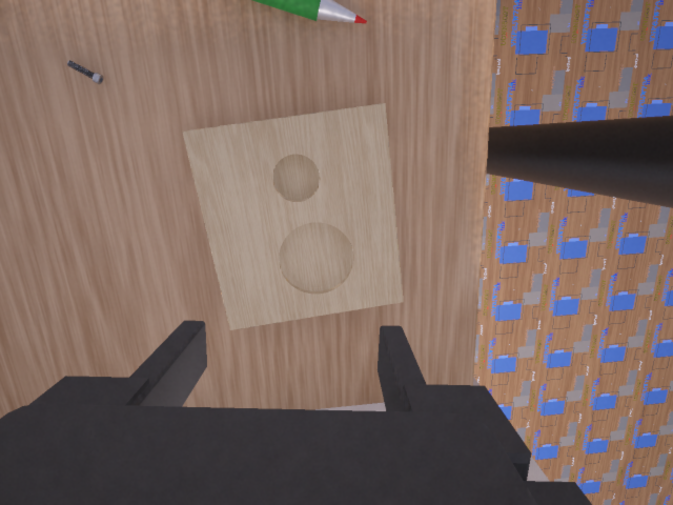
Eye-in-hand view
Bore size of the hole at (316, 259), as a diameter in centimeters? 5.4 cm.
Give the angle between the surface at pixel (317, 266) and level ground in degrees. 0 degrees.
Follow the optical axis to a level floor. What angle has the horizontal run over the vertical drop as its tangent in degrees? 17 degrees.
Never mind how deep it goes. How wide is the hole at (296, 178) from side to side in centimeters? 3.2 cm.
